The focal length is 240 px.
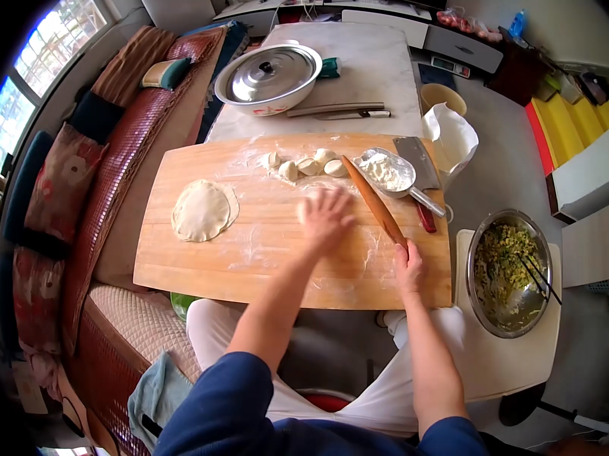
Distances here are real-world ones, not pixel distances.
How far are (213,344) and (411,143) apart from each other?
764mm

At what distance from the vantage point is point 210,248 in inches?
23.64

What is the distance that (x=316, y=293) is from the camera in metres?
0.534

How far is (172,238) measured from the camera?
62.9 centimetres

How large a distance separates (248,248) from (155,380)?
1.835 feet

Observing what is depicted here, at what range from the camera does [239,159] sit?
68.1cm

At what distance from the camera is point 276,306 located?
1.166 feet

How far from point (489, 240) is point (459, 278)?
0.138 m

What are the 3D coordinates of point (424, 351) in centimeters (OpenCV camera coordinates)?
(21.4, 22.7, 34.2)

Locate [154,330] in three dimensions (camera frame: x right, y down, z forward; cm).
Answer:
(-53.6, 34.6, 63.7)

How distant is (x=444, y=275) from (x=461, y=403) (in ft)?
1.073

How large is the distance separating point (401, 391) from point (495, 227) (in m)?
0.485

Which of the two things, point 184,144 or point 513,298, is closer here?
point 513,298

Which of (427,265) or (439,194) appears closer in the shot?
(427,265)

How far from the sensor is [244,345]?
11.66 inches

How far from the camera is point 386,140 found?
625 mm

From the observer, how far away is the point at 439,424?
7.61 inches

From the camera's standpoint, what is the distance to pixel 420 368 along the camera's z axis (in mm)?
327

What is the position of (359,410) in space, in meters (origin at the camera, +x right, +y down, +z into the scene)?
(0.113, 0.408, 0.396)

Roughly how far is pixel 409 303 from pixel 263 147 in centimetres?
58.4

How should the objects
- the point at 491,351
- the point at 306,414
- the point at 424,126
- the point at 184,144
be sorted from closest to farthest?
the point at 306,414 → the point at 491,351 → the point at 424,126 → the point at 184,144

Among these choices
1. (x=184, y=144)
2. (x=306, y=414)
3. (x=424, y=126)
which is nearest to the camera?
(x=306, y=414)
